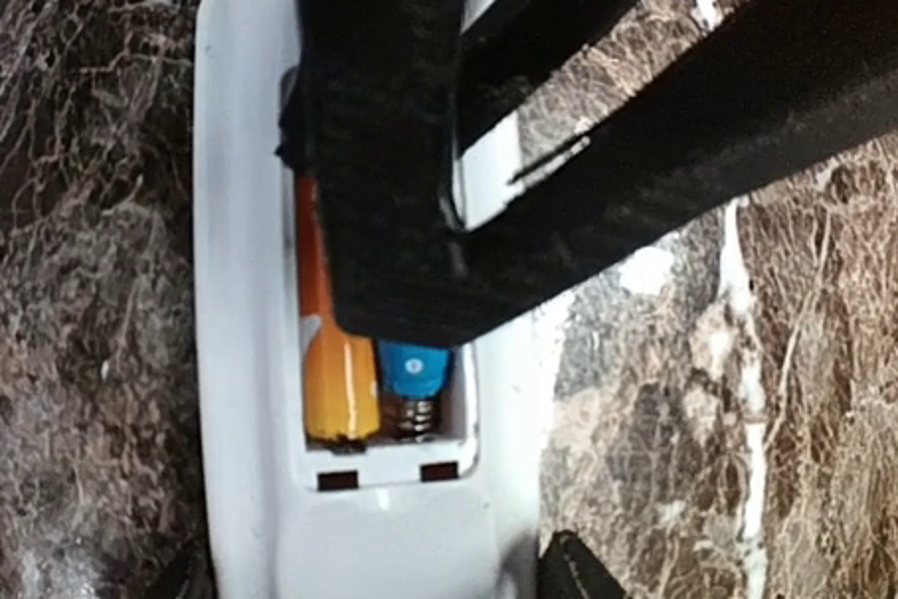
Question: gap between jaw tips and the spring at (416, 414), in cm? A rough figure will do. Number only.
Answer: 3

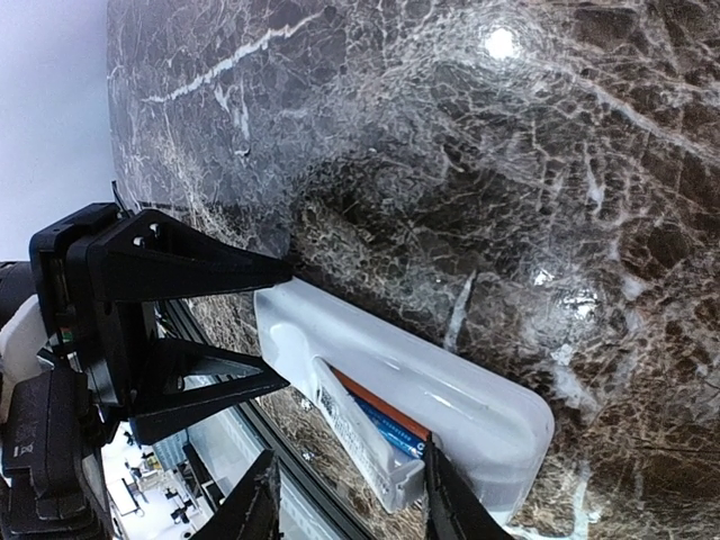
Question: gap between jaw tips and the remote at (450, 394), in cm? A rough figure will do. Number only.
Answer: 3

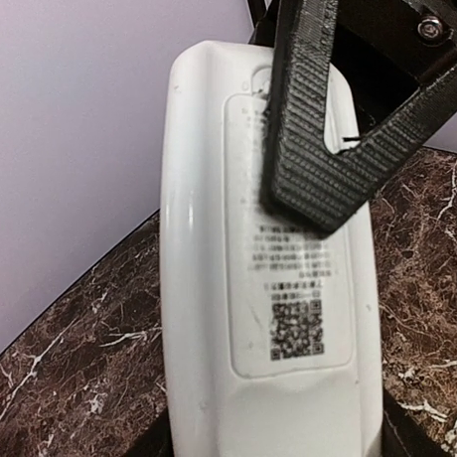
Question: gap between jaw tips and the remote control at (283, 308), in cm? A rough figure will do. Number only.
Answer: 5

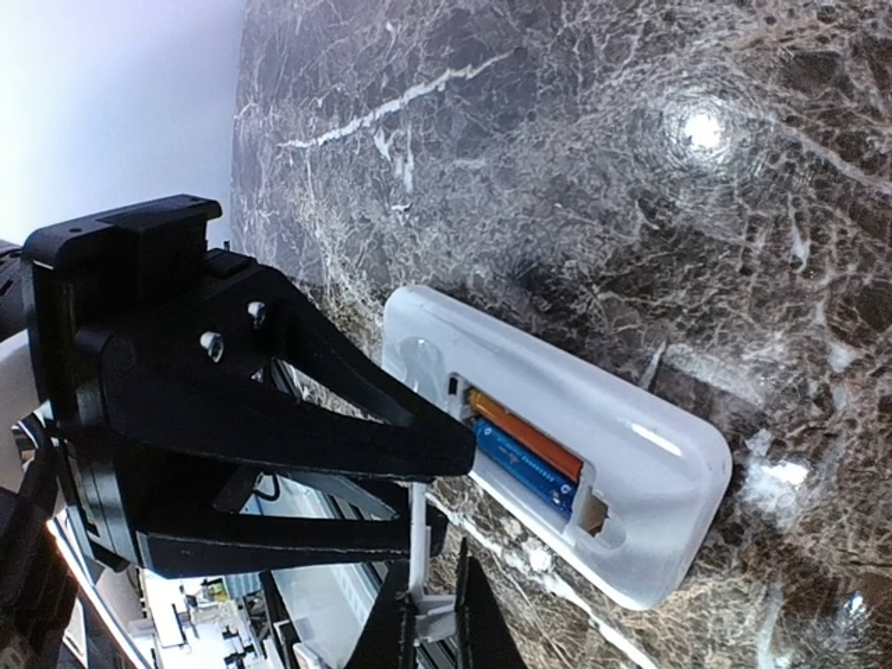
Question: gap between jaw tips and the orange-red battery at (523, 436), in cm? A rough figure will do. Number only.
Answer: 4

